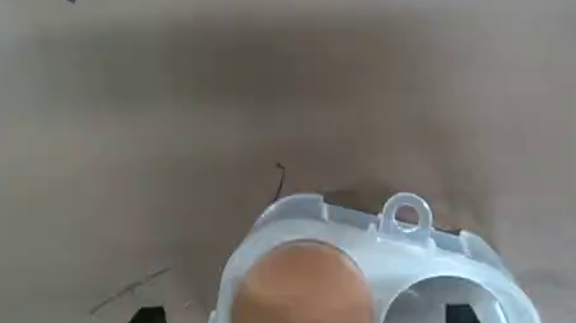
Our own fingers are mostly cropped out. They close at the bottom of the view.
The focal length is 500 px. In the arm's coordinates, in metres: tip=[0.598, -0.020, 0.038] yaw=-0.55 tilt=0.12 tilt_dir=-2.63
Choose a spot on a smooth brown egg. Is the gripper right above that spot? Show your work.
Smooth brown egg: at (300, 317)
Where the gripper would land: (310, 310)
Gap right in the picture ≈ -0.001 m
Gap up in the picture ≈ 0.009 m
Picture right, in the arm's axes = (cos(yaw), sin(yaw)) = (cos(-0.55), sin(-0.55)) = (0.853, -0.523)
Picture up, in the arm's axes = (-sin(yaw), cos(yaw)) = (0.523, 0.853)
Move = gap right × picture right + gap up × picture up = -0.001 × (0.853, -0.523) + 0.009 × (0.523, 0.853) = (0.004, 0.008) m
Target = tip + move = (0.598, -0.020) + (0.004, 0.008) = (0.602, -0.012) m
Length of the move = √(0.004² + 0.008²) = 0.009 m
Lined up (within 0.02 m)? 0.009 < 0.02, so yes
